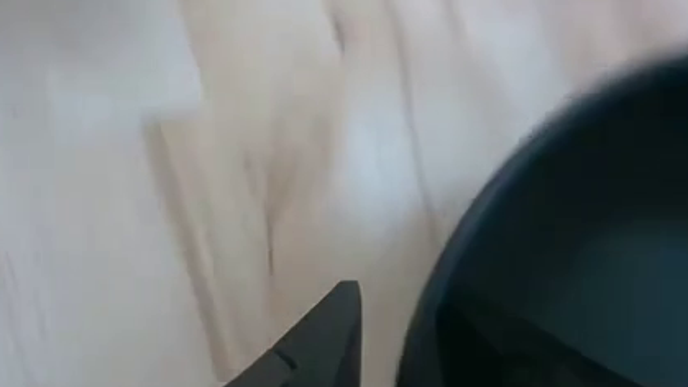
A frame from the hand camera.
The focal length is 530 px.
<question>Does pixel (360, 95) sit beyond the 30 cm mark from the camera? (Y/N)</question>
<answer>N.</answer>
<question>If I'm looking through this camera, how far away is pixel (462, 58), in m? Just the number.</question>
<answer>0.171</answer>
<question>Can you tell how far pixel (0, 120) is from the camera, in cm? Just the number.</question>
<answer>15.7</answer>
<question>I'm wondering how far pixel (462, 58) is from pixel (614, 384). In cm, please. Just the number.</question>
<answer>12.6</answer>
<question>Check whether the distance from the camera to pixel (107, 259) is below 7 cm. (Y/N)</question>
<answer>N.</answer>
